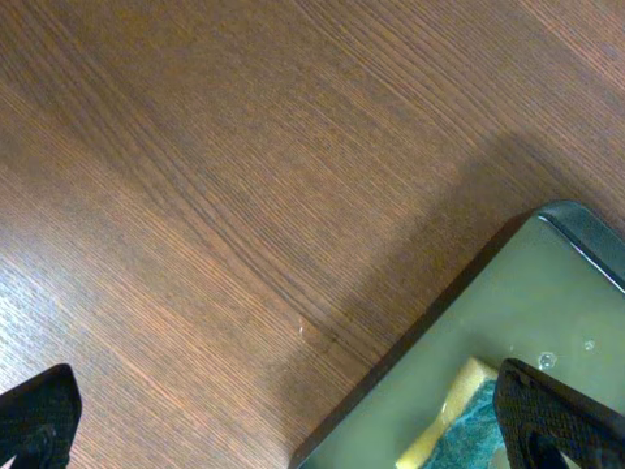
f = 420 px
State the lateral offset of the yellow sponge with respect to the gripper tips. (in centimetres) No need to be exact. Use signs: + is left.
-13
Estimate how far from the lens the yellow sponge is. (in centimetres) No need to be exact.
29
